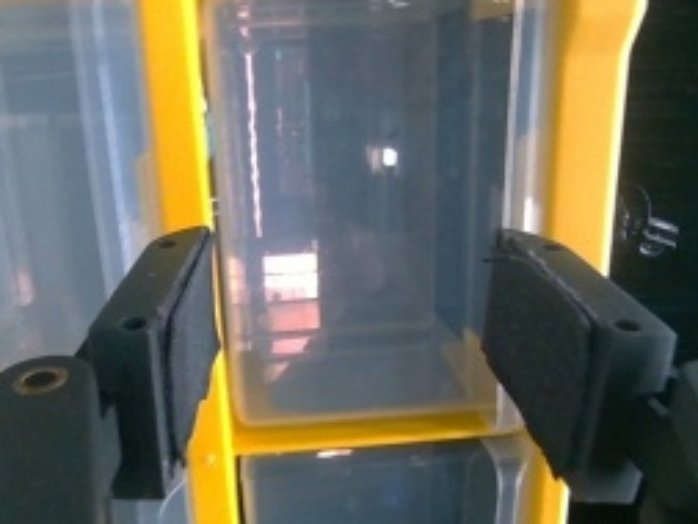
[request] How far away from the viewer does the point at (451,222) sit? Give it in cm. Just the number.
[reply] 16.6
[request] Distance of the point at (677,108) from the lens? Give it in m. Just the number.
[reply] 2.103
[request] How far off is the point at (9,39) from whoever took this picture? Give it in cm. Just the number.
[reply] 13.5
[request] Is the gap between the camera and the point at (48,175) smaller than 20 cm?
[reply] yes
